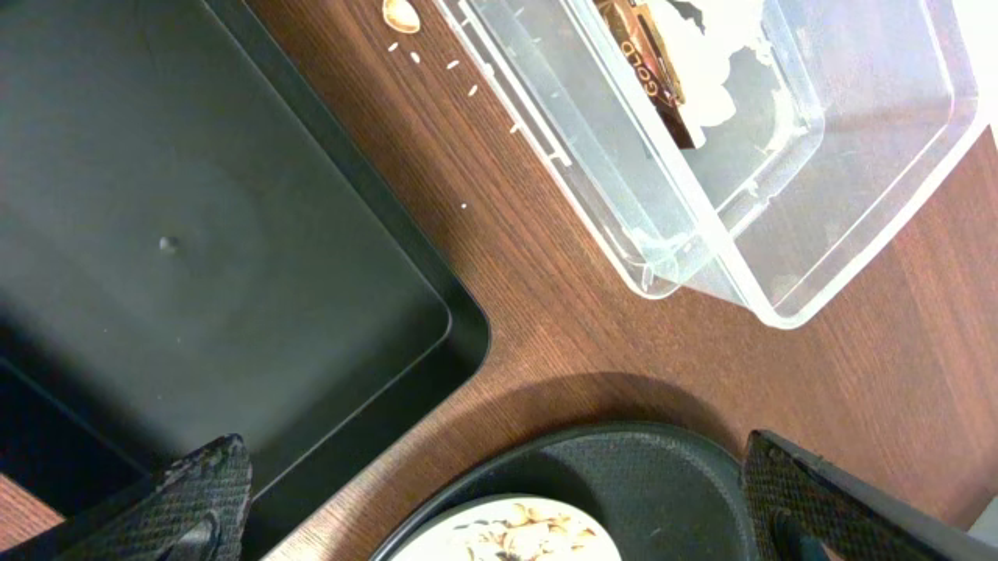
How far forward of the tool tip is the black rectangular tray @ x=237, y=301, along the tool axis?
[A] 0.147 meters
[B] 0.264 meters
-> A
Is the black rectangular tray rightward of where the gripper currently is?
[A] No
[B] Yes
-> A
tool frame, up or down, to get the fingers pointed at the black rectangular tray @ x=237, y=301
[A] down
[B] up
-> A
